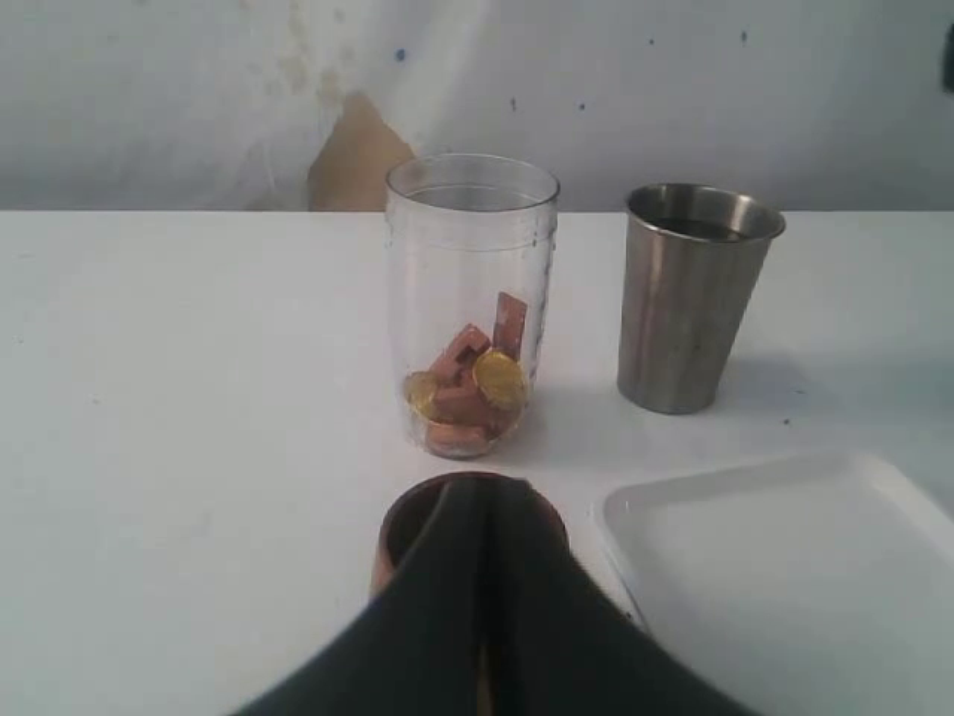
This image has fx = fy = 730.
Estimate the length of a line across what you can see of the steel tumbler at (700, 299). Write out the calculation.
Physical span ≈ 14.2 cm
Endpoints: (695, 412), (706, 185)
Apparent span = √((706 − 695)² + (412 − 185)²) = 227 px
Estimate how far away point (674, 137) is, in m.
0.773
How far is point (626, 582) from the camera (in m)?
0.326
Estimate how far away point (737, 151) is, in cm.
78.7
